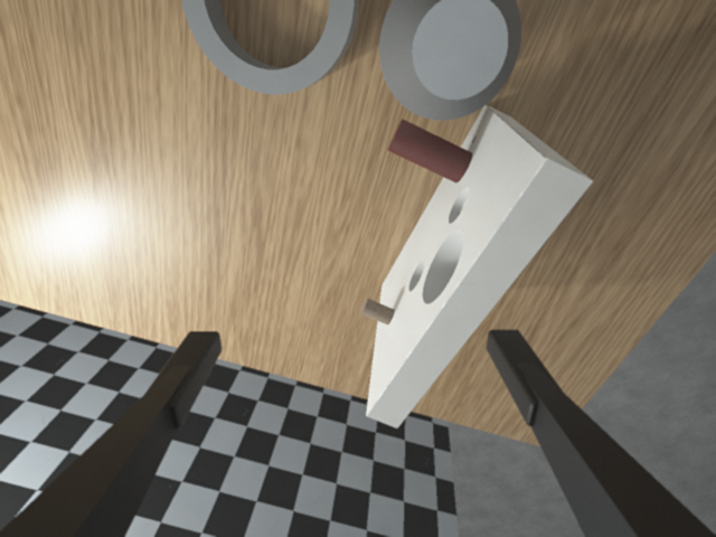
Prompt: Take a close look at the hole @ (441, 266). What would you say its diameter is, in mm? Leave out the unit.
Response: 43

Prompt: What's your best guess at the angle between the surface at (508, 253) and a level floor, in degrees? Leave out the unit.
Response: 0

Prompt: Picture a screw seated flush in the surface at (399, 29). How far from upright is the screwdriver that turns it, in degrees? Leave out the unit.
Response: 61

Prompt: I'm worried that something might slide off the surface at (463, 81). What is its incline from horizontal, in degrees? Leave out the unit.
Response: 0

